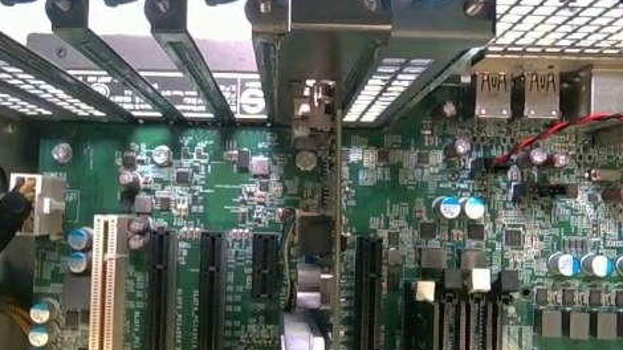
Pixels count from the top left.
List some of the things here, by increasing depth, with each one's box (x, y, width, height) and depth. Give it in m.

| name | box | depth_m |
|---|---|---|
| silver capacitor | [516, 147, 33, 21] | 0.197 |
| silver capacitor | [443, 137, 29, 22] | 0.203 |
| black PCIe slot | [252, 233, 28, 65] | 0.204 |
| silver capacitor | [29, 298, 31, 27] | 0.207 |
| silver capacitor | [118, 170, 24, 21] | 0.210 |

